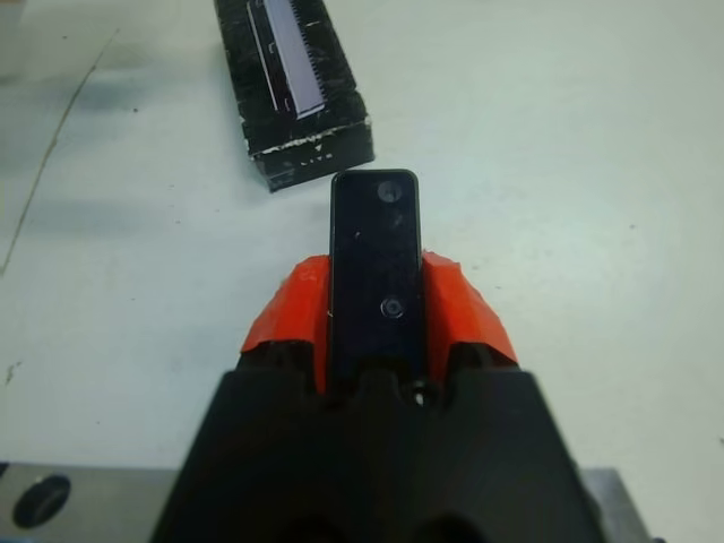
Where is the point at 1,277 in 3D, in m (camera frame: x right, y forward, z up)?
(-0.196, 0.172, 0.008)

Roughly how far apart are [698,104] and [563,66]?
0.225 feet

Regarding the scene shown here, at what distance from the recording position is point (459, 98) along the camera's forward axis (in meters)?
0.175

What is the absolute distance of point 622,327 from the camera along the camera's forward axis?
0.453 ft

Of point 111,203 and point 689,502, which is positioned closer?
point 689,502

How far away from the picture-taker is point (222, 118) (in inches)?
7.29

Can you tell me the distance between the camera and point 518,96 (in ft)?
0.565

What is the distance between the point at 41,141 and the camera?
0.196 metres

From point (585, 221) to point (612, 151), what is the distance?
0.041m

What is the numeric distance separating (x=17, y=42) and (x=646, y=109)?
0.411m

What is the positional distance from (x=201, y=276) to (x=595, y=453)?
0.182 meters

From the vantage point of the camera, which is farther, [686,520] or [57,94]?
[57,94]

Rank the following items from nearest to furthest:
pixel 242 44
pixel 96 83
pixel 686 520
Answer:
pixel 686 520, pixel 242 44, pixel 96 83

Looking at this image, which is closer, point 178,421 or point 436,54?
point 178,421

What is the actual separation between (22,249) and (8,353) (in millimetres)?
56

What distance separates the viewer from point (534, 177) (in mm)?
160

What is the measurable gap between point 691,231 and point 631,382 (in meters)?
0.075

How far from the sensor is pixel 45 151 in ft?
0.634

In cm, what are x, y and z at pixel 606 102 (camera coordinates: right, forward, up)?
(11.7, 16.7, 9.6)

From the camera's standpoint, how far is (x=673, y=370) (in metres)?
0.132

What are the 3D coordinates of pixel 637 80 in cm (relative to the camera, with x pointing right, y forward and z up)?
(13.5, 16.9, 10.9)

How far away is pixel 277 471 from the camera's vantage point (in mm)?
46

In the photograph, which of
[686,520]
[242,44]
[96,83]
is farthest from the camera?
[96,83]
